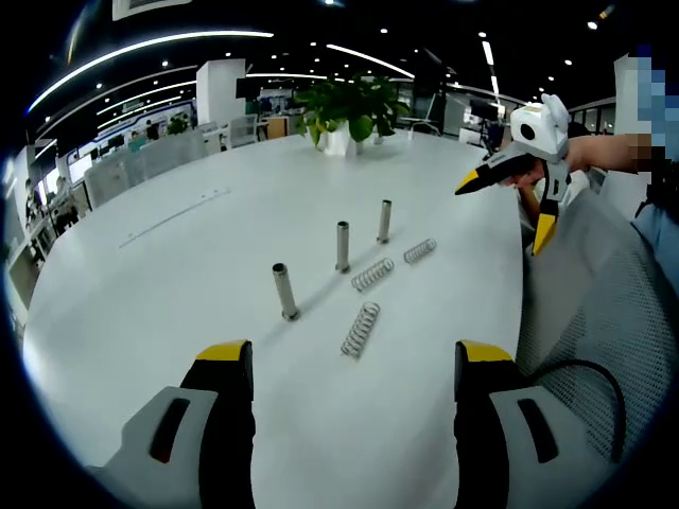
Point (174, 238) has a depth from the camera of 12 inches.
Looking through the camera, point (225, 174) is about 23 inches away.
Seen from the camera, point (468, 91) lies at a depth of 174 inches.
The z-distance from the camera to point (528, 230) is 29 inches.
